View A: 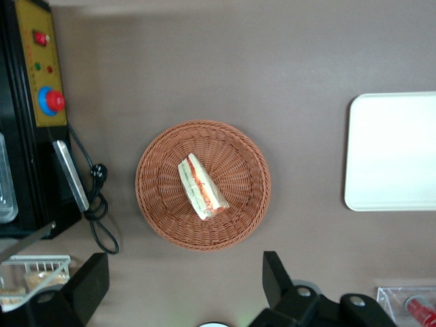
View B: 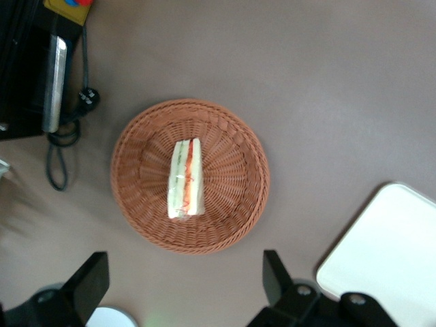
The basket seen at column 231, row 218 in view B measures 291 mm across.
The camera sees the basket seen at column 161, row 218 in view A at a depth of 610 mm.
